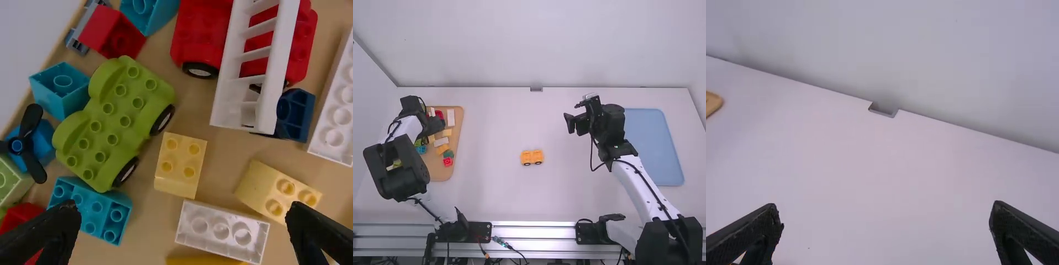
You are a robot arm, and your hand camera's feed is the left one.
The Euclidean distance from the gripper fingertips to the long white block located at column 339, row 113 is 0.137m.
